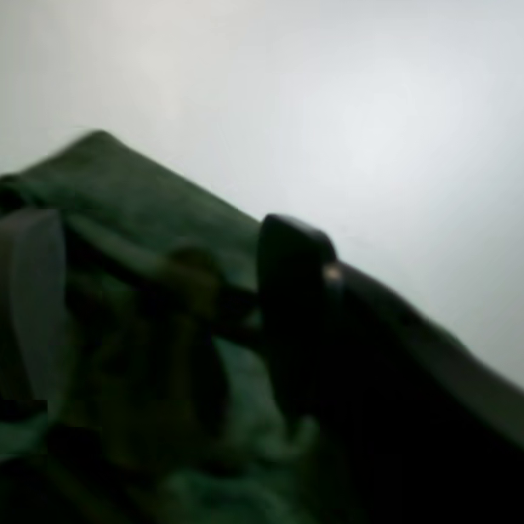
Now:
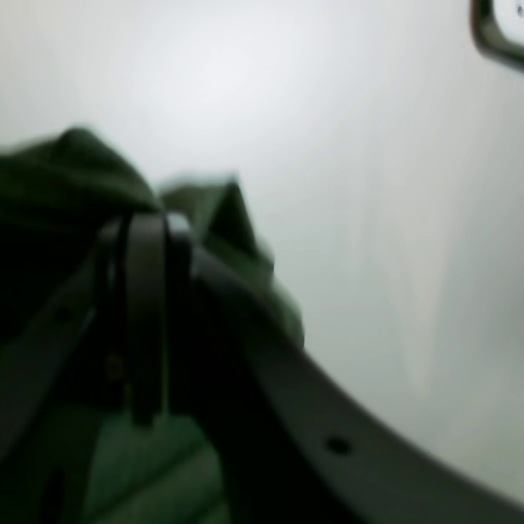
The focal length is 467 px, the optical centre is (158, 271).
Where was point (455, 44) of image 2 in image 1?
out of view
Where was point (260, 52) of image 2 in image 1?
[517, 110]
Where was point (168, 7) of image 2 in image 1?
[390, 58]
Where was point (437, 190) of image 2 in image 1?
out of view
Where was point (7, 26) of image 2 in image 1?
[180, 96]
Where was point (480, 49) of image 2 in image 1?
out of view
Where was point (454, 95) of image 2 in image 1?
out of view
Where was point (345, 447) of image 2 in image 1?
on the gripper
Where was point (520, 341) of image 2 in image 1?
out of view
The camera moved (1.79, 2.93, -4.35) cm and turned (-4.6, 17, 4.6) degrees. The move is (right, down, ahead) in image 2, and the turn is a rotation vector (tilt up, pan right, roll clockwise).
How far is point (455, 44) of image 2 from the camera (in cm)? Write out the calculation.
In image 1: out of view, so can't triangulate
Depth ≈ 31.6 cm
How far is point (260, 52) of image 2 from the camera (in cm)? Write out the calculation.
In image 1: (517, 110)
Lens distortion: small
With the camera's turn undone = (517, 110) rotated by (4.6, -17, -4.6) degrees = (327, 75)
Parallax in x = 327 − 260 = 67 px
Pixels from centre = 327 − 158 = 169 px
Depth = (focal length × move right − pixels from centre × move ahead) ÷ parallax = (467 × 1.79 − 169 × (-4.35)) ÷ 67 = (835.93 − (-735.15)) ÷ 67 = 1571.08 ÷ 67 = 23.4 cm
